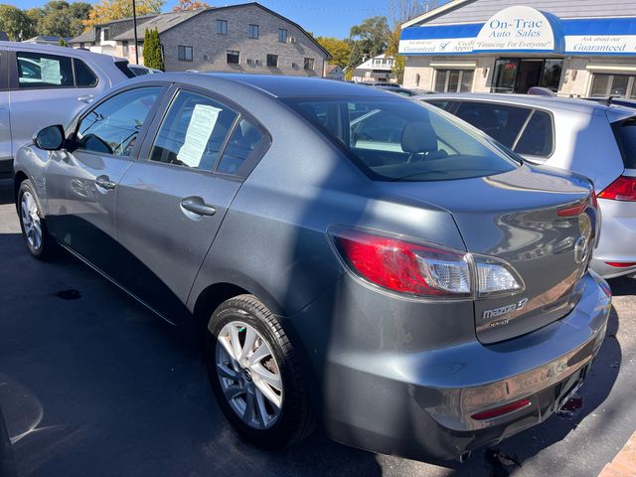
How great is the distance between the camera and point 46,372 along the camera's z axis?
2986mm

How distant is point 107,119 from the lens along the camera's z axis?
3.57 meters

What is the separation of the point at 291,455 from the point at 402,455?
0.71m

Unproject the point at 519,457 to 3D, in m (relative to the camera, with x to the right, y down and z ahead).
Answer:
(0.97, 1.06, 2.54)

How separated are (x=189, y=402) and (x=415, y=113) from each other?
2.01 metres

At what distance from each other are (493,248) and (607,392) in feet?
6.36

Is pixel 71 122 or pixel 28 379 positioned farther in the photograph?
pixel 71 122

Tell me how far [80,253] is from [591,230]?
3.24 metres

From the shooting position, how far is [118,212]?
10.1ft

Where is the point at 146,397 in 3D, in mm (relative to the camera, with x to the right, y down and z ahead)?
(-923, 854, 2824)

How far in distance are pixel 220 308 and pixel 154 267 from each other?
0.63m

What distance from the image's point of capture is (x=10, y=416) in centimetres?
261

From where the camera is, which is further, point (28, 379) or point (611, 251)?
point (611, 251)

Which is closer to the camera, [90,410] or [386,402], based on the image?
[386,402]

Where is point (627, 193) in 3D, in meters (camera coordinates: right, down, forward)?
(2.26, -0.33, 3.83)

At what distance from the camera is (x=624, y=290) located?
4.79 meters

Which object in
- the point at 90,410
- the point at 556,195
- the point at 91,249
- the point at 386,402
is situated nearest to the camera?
the point at 386,402

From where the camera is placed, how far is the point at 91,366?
3.07 metres

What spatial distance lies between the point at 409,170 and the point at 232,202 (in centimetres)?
80

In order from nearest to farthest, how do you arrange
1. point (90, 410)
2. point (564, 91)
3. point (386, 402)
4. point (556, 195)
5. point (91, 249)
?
1. point (386, 402)
2. point (556, 195)
3. point (90, 410)
4. point (91, 249)
5. point (564, 91)

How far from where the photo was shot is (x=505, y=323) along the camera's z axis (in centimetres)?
196

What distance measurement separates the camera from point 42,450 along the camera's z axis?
2.39 meters

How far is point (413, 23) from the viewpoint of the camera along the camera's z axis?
23688mm
